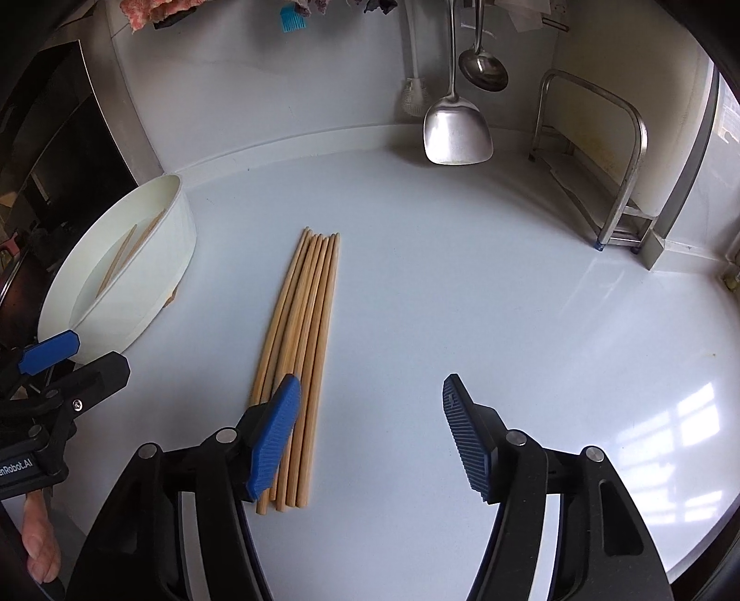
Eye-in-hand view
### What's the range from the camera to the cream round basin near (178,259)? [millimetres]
The camera sees the cream round basin near (178,259) at a depth of 251 millimetres.

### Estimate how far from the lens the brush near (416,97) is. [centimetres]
From the lens, the brush near (416,97) is about 31.4 centimetres away.

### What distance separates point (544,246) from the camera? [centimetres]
Point (544,246) has a depth from the camera of 24.7 centimetres.

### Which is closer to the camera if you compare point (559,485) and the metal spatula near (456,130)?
Out of point (559,485) and the metal spatula near (456,130), closest to the camera is point (559,485).

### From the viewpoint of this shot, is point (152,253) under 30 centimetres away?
yes

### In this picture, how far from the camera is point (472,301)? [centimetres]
In this image, the depth of point (472,301) is roughly 21.9 centimetres.

